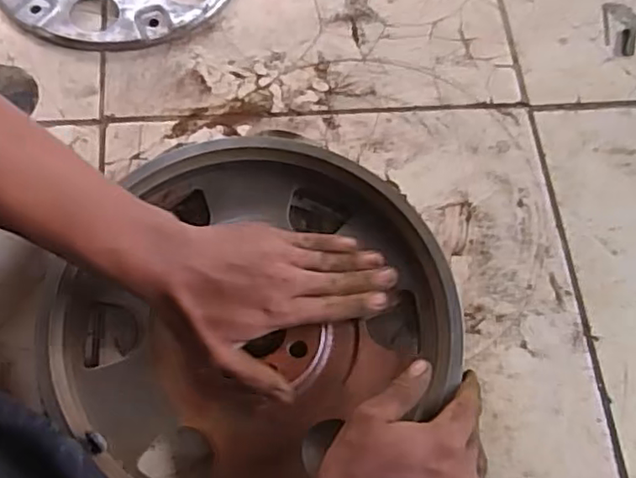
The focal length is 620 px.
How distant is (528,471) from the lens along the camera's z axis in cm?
47.0

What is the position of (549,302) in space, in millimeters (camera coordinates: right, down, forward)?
(196, 55, 533)

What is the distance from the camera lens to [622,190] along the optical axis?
1.916ft

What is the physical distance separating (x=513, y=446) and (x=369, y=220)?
0.214 metres

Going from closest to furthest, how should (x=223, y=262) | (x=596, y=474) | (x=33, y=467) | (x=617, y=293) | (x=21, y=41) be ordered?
1. (x=33, y=467)
2. (x=223, y=262)
3. (x=596, y=474)
4. (x=617, y=293)
5. (x=21, y=41)

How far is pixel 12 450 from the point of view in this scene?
0.370 meters

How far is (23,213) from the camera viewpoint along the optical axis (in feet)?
1.135

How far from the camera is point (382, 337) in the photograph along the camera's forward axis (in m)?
0.498

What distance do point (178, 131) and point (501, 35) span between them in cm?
34.0

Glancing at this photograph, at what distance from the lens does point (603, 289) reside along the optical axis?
0.540m

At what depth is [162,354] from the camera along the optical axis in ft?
1.534

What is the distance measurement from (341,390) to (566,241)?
248 mm

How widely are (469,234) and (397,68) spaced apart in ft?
0.612

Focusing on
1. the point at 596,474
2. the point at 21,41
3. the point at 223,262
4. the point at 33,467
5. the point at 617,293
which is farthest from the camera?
the point at 21,41

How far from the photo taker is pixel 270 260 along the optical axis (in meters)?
0.441

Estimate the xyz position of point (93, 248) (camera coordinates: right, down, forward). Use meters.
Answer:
(-0.137, 0.006, 0.373)

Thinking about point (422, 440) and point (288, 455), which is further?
point (288, 455)

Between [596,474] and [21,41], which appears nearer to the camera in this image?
[596,474]

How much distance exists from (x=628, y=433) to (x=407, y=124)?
325mm

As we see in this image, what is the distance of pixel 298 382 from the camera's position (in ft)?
1.512

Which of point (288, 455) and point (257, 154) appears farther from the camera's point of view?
point (257, 154)

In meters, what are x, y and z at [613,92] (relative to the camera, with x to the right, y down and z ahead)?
(0.288, -0.141, 0.633)

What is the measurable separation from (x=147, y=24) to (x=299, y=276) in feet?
1.086
